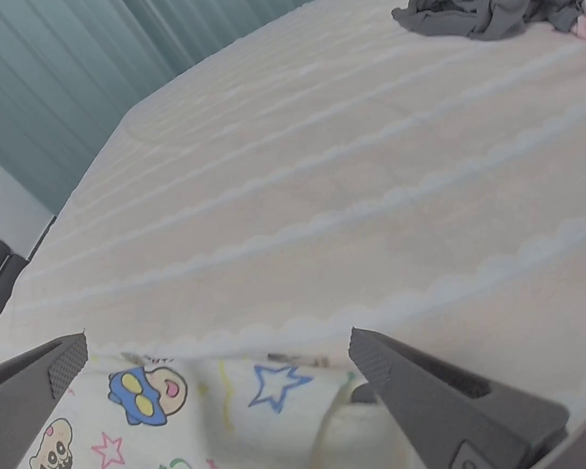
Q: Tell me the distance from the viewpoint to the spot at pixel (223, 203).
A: 0.275 m
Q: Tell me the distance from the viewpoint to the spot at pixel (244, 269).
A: 0.212 m
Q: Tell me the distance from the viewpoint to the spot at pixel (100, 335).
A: 0.219 m
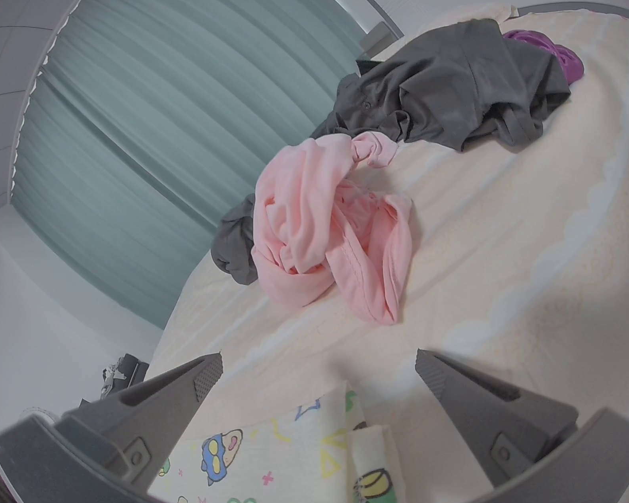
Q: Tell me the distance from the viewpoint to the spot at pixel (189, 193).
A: 1.339 m
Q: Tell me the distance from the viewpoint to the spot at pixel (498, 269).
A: 0.085 m
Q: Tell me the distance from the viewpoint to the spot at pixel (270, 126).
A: 1.212 m
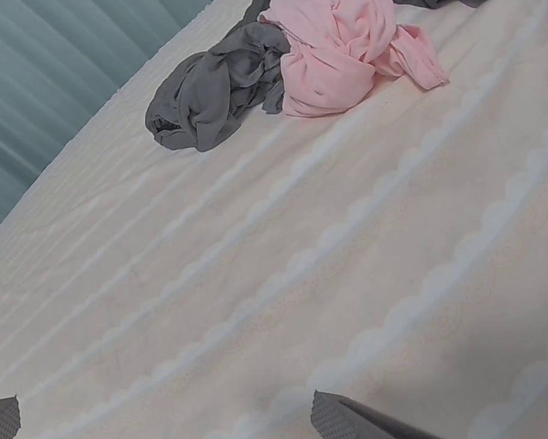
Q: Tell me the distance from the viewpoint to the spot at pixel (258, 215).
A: 0.293 m
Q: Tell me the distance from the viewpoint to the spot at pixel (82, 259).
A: 0.410 m
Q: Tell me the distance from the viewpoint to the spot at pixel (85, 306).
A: 0.334 m
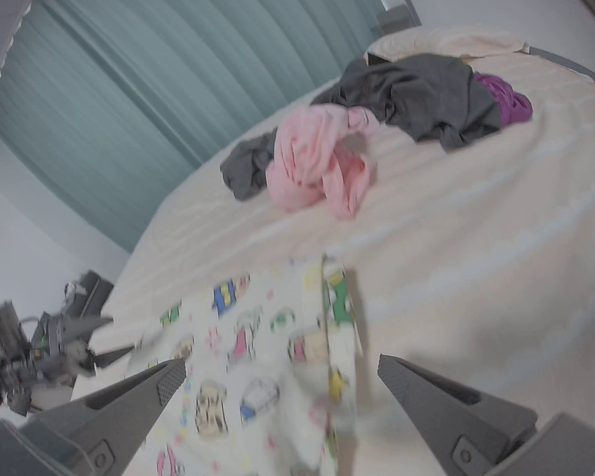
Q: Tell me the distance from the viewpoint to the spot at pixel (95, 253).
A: 1.589 m
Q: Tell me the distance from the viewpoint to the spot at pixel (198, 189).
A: 0.792 m
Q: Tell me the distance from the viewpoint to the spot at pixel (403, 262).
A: 0.165 m
